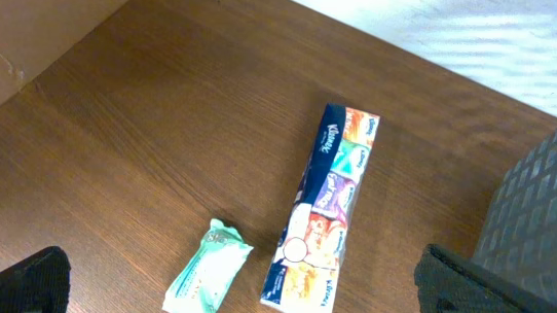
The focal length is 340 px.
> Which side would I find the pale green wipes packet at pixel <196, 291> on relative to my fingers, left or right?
Left
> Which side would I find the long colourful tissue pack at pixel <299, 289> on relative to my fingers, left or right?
Right
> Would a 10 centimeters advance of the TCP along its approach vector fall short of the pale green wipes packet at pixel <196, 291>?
Yes
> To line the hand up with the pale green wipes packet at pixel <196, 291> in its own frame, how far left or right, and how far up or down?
Left 6.6 centimeters, down 23.6 centimeters
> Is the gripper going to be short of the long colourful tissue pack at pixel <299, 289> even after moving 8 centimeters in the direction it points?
Yes
